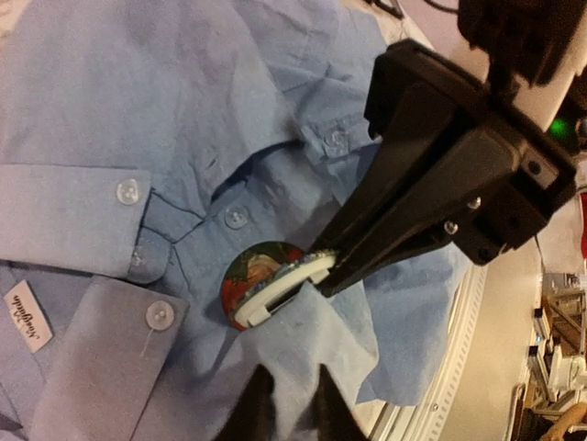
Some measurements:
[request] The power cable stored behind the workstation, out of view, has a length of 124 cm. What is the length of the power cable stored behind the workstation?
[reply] 124 cm
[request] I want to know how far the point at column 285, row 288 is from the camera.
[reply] 8.9 cm
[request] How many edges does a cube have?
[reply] Twelve edges
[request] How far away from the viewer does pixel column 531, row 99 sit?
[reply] 9.1 cm
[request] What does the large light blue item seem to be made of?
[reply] It seems to be made of woven fabric.
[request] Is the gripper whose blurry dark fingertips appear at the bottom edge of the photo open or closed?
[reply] At least partly open
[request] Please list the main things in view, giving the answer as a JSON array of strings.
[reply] ["light blue shirt", "clear buttons", "white clothing label", "black mechanical arm", "round red and green object", "white-rimmed object", "blurry dark gripper fingers"]
